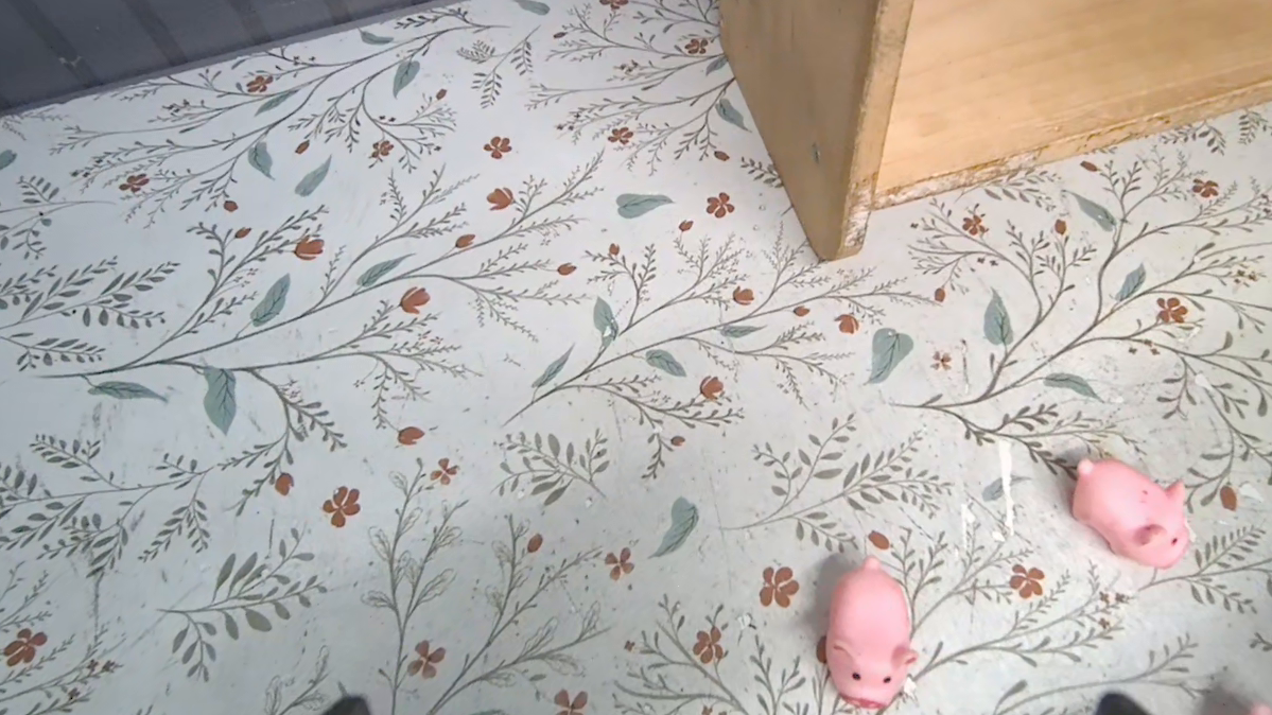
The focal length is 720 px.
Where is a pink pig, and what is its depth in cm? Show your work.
Pixel: (1135, 511)
Endpoints: (1117, 554), (1144, 476)
Size in pixels = sqrt((1144 - 1117)^2 + (554 - 476)^2) = 83 px
True size: about 3.2 cm
Distance = focal length * true size / size in pixels = 720 * 3.2 / 83 = 27.8 cm
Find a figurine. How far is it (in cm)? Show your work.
Pixel: (873, 654)
Endpoints: (825, 642), (910, 624)
Size in pixels = sqrt((910 - 825)^2 + (642 - 624)^2) = 87 px
True size: about 3.3 cm
Distance = focal length * true size / size in pixels = 720 * 3.3 / 87 = 27.3 cm
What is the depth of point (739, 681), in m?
0.284
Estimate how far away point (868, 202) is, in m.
0.329
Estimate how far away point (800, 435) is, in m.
0.337
